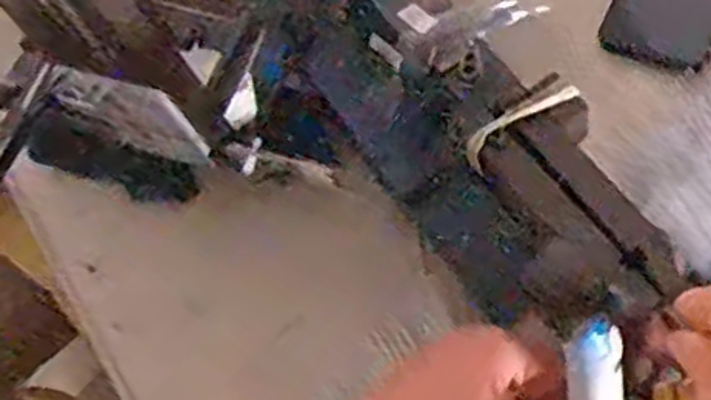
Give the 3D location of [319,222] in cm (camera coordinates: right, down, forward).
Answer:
(-2.2, 1.4, 58.2)

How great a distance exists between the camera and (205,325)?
576 mm

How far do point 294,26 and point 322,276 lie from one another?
0.160 metres

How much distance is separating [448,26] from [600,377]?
0.177 m

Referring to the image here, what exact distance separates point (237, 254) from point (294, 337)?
67mm

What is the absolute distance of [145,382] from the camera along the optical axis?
0.557 m

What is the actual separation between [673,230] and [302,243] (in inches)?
9.69

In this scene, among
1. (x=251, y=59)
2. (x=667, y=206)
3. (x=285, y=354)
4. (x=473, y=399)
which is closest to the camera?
(x=473, y=399)

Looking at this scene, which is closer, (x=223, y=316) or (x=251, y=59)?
(x=251, y=59)

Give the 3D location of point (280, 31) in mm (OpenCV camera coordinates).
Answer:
(-41, -97, 513)

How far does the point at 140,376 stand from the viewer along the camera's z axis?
1.826 ft

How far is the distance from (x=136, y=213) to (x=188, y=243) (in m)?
0.038

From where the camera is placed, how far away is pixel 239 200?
593mm

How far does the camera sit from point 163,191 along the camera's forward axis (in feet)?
1.939

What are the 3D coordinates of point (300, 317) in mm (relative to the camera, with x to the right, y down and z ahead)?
(-33, 74, 570)

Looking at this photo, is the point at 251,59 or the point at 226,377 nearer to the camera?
the point at 251,59

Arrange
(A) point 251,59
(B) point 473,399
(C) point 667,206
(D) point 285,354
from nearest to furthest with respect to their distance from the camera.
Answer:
1. (B) point 473,399
2. (C) point 667,206
3. (A) point 251,59
4. (D) point 285,354

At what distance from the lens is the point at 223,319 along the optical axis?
57.7 cm

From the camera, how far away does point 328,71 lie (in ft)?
1.791

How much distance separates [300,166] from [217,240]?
12.1 cm

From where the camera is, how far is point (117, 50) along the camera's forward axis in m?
0.492

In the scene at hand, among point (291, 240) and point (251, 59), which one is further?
point (291, 240)

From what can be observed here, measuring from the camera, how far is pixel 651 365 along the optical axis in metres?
0.421
